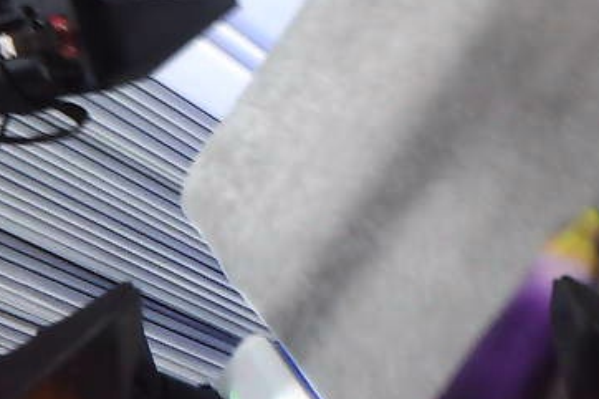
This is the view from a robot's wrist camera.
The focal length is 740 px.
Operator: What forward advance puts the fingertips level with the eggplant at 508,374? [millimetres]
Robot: Approx. 209 millimetres
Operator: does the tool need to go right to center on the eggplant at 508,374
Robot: Yes
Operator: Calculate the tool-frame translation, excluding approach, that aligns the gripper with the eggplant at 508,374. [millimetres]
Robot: Right by 84 millimetres and down by 189 millimetres
